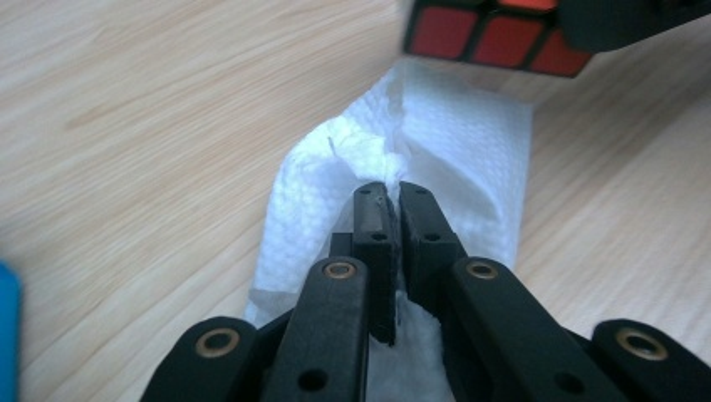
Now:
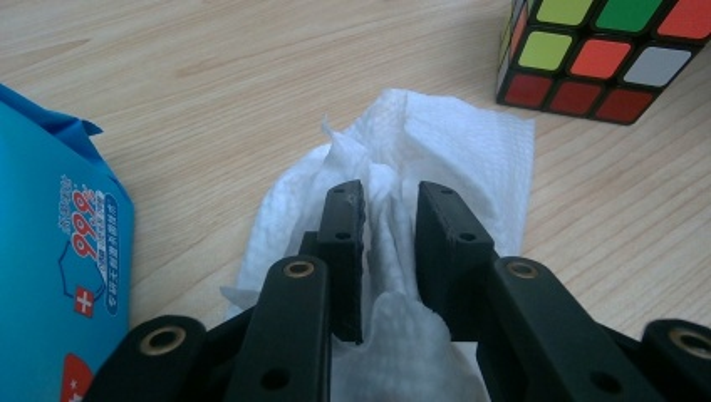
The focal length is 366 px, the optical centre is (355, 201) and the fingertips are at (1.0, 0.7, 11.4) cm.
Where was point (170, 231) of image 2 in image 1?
[63, 302]
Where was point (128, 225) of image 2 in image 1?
[10, 304]
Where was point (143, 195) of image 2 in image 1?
[34, 264]
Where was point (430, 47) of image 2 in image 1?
[327, 61]
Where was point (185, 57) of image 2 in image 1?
[75, 106]
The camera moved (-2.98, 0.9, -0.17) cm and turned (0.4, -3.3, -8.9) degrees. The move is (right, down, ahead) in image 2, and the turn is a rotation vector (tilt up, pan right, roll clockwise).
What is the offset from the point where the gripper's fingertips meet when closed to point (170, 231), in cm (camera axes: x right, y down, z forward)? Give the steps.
Match in image 1: (63, 302)
Lens distortion: small
Without the rotation = (63, 302) rotated by (-0.4, 3.3, 8.9) degrees = (84, 257)
Shift in x = 84 − 170 = -86 px
Pixels from centre = 84 − 355 = -271 px
Depth = (focal length × move right − pixels from centre × move ahead) ÷ shift = (366 × (-2.98) − (-271) × (-0.17)) ÷ (-86) = (-1090.68 − 46.07) ÷ (-86) = -1136.75 ÷ (-86) = 13.2 cm
Right of the camera = (x − centre x) × depth ÷ focal length = (170 − 355) × 13.2 ÷ 366 = -6.7 cm
Down from the camera = (y − centre y) × depth ÷ focal length = (231 − 201) × 13.2 ÷ 366 = 1.1 cm
From the fingertips = (right, down, depth) − fingertips = (-6.7, 1.1, 13.2) − (1.0, 0.7, 11.4) = (-7.7, 0.4, 1.8) cm
Would closing now pinch that exact spot? no
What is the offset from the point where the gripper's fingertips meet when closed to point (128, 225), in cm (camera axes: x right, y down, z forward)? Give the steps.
Match in image 1: (10, 304)
Lens distortion: small
Without the rotation = (10, 304) rotated by (-0.4, 3.3, 8.9) degrees = (36, 251)
Shift in x = 36 − 128 = -92 px
Pixels from centre = 36 − 355 = -319 px
Depth = (focal length × move right − pixels from centre × move ahead) ÷ shift = (366 × (-2.98) − (-319) × (-0.17)) ÷ (-92) = (-1090.68 − 54.23) ÷ (-92) = -1144.91 ÷ (-92) = 12.4 cm
Right of the camera = (x − centre x) × depth ÷ focal length = (128 − 355) × 12.4 ÷ 366 = -7.7 cm
Down from the camera = (y − centre y) × depth ÷ focal length = (225 − 201) × 12.4 ÷ 366 = 0.8 cm
From the fingertips = (right, down, depth) − fingertips = (-7.7, 0.8, 12.4) − (1.0, 0.7, 11.4) = (-8.7, 0.1, 1.0) cm
Would closing now pinch that exact spot? no
